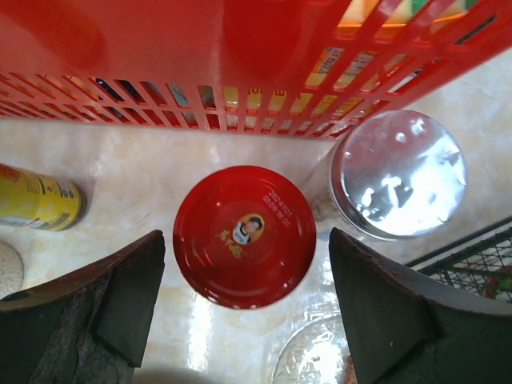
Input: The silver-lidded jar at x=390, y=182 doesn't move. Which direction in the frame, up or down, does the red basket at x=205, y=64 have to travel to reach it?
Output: down
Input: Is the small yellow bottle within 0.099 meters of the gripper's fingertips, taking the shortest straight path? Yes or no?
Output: no
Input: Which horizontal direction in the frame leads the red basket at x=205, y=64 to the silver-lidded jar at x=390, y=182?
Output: right
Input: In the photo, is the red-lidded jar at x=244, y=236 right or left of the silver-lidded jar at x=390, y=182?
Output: left
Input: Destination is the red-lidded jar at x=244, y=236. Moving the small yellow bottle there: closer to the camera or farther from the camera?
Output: closer
